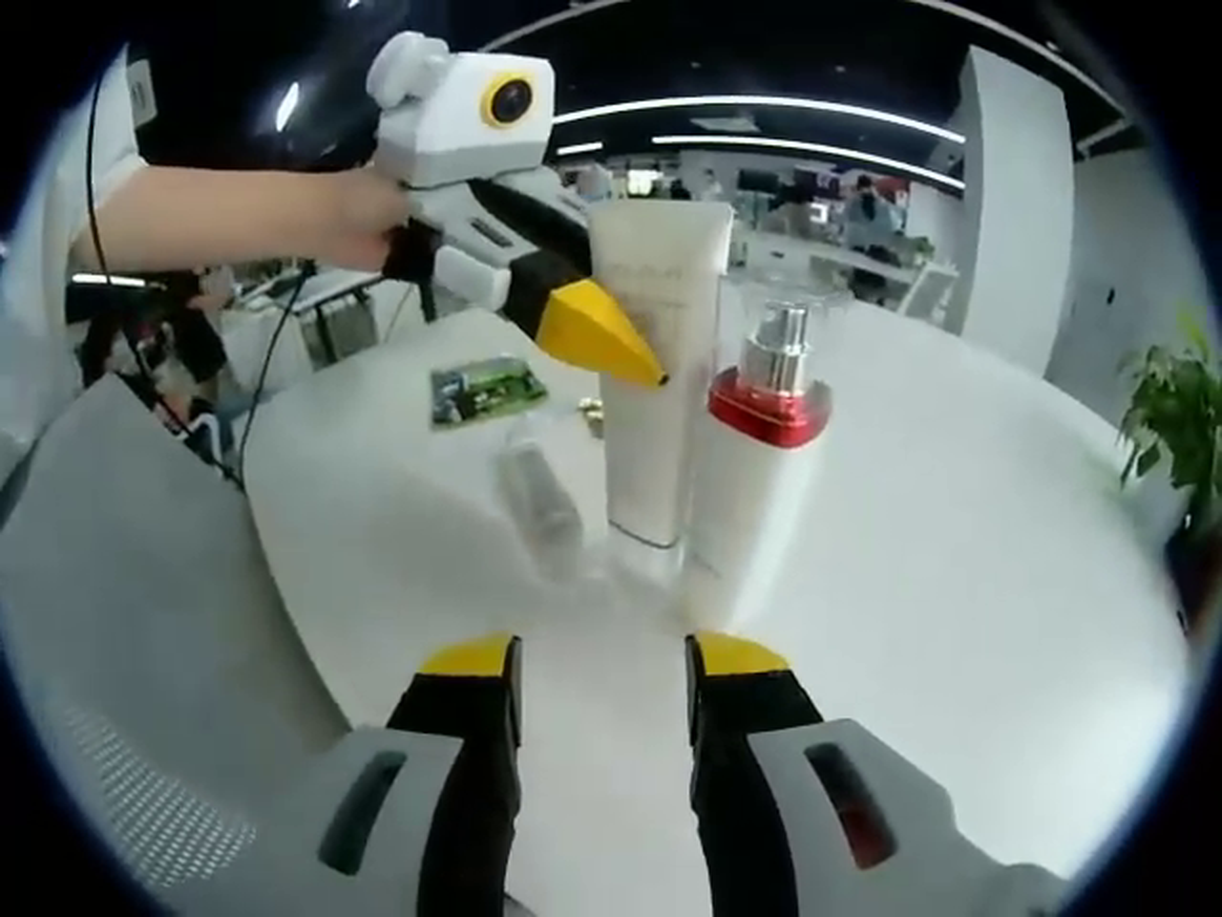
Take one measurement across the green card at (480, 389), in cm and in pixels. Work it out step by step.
Physical span ≈ 11.6 cm
Endpoints: (432, 401), (535, 377)
Apparent span = √((535 - 432)² + (401 - 377)²) = 106 px
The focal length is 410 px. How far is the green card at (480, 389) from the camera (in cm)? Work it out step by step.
Distance from the camera = focal length × physical span / apparent span = 410 × 11.6 / 106 = 44.9 cm
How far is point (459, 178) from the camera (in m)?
0.138
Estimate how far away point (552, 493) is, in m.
0.239
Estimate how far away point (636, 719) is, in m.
0.155
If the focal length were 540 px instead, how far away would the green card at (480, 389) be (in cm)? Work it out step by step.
Distance from the camera = focal length × physical span / apparent span = 540 × 11.6 / 106 = 59.1 cm
